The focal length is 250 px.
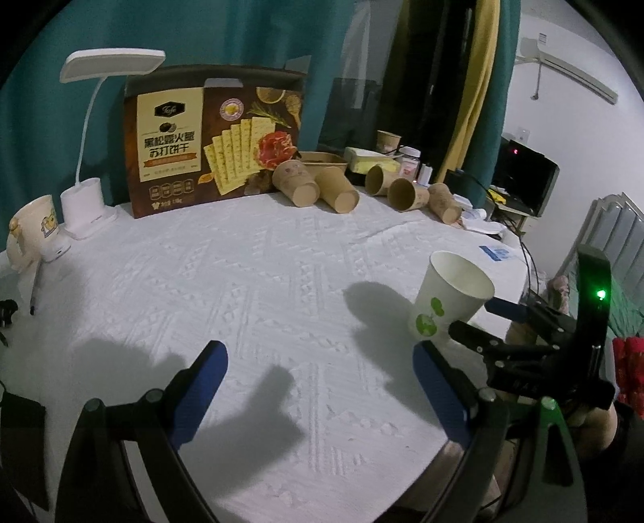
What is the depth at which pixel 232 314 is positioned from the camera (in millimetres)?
235

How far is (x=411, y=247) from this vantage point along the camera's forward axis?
404 millimetres

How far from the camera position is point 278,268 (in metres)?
0.303

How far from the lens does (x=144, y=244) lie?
296mm

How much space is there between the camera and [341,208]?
0.453 metres

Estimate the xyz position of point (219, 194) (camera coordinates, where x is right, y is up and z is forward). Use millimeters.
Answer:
(-189, 147, 430)

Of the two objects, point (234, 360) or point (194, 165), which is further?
point (194, 165)

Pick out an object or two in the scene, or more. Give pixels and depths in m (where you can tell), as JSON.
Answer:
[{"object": "worktop", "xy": [250, 281], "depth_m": 0.276}, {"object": "cracker box", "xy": [213, 141], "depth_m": 0.357}, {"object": "mug", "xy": [34, 229]}, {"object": "white paper cup", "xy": [450, 295], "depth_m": 0.185}, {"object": "desk lamp", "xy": [83, 204]}]

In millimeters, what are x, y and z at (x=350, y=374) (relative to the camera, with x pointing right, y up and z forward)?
(27, -90, 204)

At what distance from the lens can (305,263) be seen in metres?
0.320

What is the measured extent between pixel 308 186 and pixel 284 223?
0.306 feet

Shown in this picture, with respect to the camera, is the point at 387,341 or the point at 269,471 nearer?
the point at 269,471

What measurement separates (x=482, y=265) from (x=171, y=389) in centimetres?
50.1

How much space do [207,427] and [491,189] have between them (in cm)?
178.6

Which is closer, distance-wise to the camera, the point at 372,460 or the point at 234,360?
the point at 372,460

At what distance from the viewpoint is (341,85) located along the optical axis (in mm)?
1154

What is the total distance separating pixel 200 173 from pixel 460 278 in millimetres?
429

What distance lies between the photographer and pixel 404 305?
0.287m
